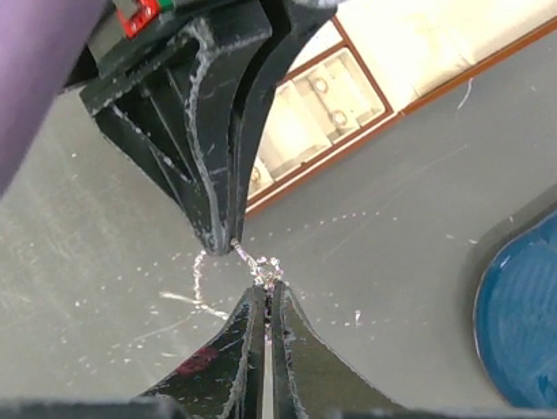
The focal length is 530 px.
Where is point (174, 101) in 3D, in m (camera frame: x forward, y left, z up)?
(0.187, 0.036, 0.038)

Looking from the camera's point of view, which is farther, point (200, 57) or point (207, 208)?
point (207, 208)

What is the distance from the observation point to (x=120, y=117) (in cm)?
21.0

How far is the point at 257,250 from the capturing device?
1.401 ft

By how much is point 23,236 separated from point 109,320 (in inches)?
3.52

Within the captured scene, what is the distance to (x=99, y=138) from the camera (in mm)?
410

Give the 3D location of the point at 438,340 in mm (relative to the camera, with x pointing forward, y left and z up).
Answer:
(450, -137, -112)

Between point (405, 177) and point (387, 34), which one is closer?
point (387, 34)

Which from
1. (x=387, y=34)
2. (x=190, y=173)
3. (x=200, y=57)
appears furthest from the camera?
(x=387, y=34)

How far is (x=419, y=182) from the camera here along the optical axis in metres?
0.454

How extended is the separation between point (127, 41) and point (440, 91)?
0.848ft

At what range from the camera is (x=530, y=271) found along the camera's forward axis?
1.481 ft

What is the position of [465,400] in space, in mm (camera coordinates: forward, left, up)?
(452, -162, -165)

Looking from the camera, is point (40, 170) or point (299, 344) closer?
point (299, 344)

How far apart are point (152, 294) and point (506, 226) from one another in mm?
308

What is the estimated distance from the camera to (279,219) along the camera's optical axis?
16.98 inches

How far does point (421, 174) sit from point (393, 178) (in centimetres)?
2.6

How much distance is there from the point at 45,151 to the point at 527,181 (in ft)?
1.329

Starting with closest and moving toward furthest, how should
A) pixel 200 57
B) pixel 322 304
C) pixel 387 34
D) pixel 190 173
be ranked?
pixel 200 57
pixel 190 173
pixel 387 34
pixel 322 304

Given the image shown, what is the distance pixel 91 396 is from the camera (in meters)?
0.399

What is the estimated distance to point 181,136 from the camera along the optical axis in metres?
0.202

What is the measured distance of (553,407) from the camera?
436mm

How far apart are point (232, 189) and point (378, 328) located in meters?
0.271
